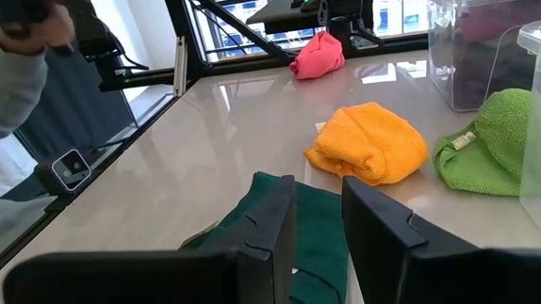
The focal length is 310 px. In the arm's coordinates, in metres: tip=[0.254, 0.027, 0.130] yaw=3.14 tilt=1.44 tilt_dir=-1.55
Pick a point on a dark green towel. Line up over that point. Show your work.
Dark green towel: at (315, 238)
Going straight down, the gripper lands: below the picture
Error right in the picture: about -0.009 m
Error up in the picture: about 0.096 m
Picture right, in the arm's axes = (cos(yaw), sin(yaw)) = (cos(3.14), sin(3.14)) = (-1.000, 0.002)
Picture up, in the arm's axes = (-sin(yaw), cos(yaw)) = (-0.002, -1.000)
Move = error right * picture right + error up * picture up = -0.009 * (-1.000, 0.002) + 0.096 * (-0.002, -1.000) = (0.009, -0.096) m
Target = tip + move = (0.254, 0.027) + (0.009, -0.096) = (0.263, -0.069) m
Length of the move = sqrt(0.009^2 + (-0.096)^2) = 0.096 m
Lined up to begin with (within 0.02 m)? 0.096 >= 0.02, so no
